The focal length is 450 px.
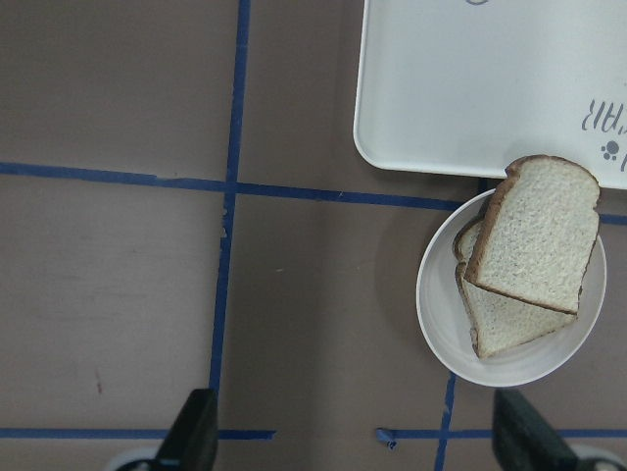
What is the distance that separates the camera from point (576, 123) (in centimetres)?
44.8

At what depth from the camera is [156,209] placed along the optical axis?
0.404 metres

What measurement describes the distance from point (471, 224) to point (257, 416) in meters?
0.281

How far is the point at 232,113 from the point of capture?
0.401 metres

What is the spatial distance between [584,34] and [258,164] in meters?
0.338

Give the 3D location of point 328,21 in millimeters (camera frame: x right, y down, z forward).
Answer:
(11, -191, 401)

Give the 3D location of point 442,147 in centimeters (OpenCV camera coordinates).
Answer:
(12.0, -8.5, 43.1)

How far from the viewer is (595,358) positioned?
19.51 inches

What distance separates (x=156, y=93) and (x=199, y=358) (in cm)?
24.2

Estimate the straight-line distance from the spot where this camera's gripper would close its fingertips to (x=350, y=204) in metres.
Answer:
0.284

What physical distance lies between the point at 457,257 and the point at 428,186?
0.074 meters

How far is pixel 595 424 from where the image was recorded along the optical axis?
1.668ft

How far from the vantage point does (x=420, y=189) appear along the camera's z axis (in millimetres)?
438

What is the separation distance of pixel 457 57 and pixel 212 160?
244 mm

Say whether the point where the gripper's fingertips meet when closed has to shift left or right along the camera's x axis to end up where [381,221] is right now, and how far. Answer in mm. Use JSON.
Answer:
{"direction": "right", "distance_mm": 50}

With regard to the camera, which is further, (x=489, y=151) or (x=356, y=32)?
(x=489, y=151)

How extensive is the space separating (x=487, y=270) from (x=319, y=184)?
170 millimetres

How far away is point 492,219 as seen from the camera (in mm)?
407

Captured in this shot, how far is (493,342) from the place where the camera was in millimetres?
451

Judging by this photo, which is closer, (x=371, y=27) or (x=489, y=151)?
(x=371, y=27)

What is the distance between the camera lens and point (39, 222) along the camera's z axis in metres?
0.391

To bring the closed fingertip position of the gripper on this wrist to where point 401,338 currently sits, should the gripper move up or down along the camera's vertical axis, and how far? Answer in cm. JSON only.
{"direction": "down", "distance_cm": 4.4}

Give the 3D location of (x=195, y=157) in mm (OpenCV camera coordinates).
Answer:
(-107, -71, 402)

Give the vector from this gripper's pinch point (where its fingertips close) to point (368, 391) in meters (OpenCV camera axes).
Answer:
(0.041, 0.098, 0.300)
